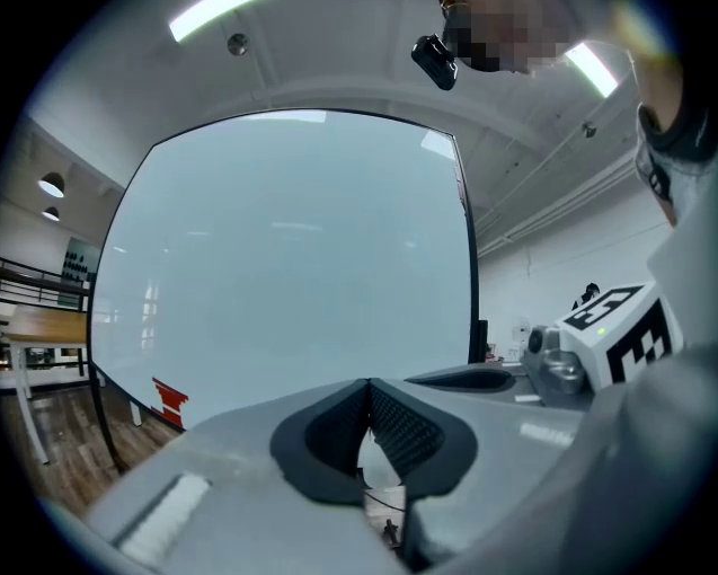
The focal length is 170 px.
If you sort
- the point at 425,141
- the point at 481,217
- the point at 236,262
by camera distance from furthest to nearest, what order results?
the point at 481,217 > the point at 425,141 > the point at 236,262

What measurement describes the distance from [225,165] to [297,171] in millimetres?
204

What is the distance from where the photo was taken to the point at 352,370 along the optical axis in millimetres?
279

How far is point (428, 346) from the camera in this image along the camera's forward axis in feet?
0.977

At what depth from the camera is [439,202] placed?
33.9 cm

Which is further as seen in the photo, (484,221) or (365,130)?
(484,221)

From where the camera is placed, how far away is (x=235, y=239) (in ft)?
0.944

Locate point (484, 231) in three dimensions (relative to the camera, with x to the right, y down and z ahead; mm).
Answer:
(2866, -1289, 3290)

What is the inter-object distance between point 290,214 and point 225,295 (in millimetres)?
198

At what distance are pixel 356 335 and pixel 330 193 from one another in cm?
28.2

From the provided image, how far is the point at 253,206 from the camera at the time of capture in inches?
11.79

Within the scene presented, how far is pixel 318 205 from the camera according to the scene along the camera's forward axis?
1.024 ft

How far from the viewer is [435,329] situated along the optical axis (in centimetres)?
30.2

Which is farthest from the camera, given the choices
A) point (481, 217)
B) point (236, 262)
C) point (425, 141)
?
point (481, 217)

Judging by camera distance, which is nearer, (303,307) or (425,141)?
(303,307)

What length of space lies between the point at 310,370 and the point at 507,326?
3873 millimetres

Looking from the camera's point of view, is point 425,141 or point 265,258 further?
point 425,141

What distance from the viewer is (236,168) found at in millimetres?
307

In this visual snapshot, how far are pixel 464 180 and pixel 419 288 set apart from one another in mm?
328

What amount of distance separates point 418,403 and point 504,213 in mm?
4153

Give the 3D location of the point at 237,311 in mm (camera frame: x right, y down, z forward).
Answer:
(-222, 44, 271)

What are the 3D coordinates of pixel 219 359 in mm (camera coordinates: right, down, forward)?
(-264, 135, 255)

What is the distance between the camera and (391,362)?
0.945ft
